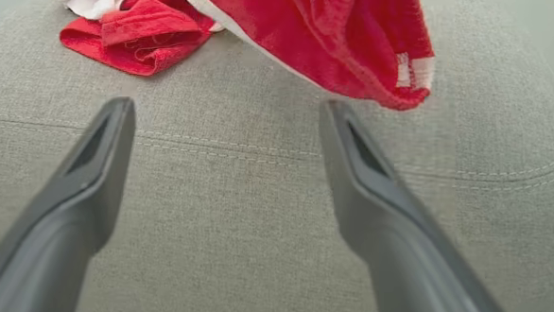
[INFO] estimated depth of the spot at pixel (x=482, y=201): 30.3 cm.
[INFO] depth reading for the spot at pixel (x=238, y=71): 33.7 cm.
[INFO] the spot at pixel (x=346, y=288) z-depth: 32.4 cm.
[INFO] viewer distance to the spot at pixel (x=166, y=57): 32.6 cm.
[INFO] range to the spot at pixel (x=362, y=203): 8.5 cm.
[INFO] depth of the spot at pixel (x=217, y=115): 31.7 cm.
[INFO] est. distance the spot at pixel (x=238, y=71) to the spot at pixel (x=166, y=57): 5.4 cm.
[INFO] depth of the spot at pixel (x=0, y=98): 33.1 cm.
